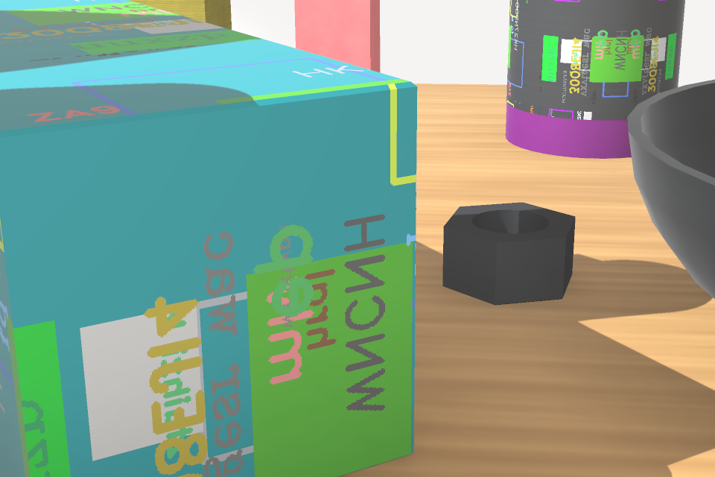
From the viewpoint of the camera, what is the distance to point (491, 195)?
37.8 centimetres

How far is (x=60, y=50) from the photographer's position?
22.5 centimetres

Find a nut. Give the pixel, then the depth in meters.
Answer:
(508, 256), 0.281 meters

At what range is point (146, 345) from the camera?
0.580 feet

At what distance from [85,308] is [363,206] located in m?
0.050

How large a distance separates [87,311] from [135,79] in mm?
46

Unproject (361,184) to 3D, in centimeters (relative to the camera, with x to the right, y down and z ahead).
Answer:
(0.1, -0.9, 18.9)

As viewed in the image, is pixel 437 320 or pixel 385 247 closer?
pixel 385 247

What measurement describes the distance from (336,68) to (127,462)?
7.8 centimetres

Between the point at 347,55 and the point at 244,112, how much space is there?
204.6 cm

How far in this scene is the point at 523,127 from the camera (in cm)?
43.7

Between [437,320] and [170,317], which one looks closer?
[170,317]

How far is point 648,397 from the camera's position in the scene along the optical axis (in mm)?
235

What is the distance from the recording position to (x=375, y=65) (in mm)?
2302

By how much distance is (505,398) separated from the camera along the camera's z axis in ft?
0.771

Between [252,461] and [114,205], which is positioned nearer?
[114,205]

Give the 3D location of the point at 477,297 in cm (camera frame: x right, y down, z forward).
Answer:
(3.1, 1.5, 28.8)

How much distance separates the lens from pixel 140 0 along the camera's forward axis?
9.689 ft
